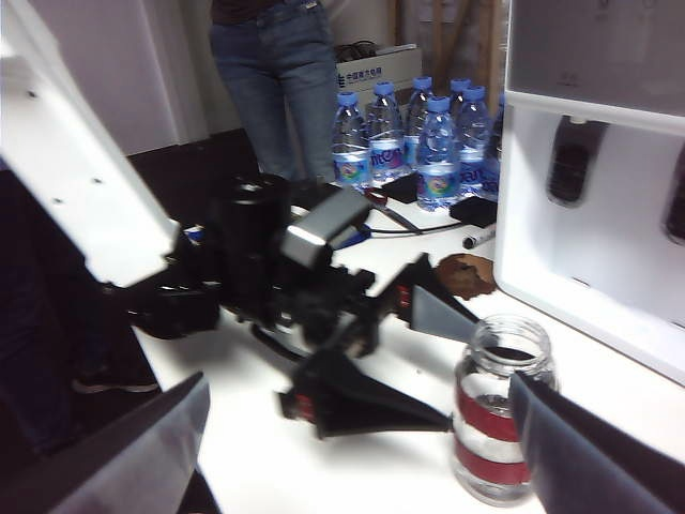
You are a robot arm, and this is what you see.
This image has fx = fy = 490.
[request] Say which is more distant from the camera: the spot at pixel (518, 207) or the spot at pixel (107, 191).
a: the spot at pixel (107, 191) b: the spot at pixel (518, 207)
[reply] b
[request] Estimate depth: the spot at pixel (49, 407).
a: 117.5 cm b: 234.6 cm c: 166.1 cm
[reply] a
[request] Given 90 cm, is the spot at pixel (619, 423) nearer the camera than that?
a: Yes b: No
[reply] a
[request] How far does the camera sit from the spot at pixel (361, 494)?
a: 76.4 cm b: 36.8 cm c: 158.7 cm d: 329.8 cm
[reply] b
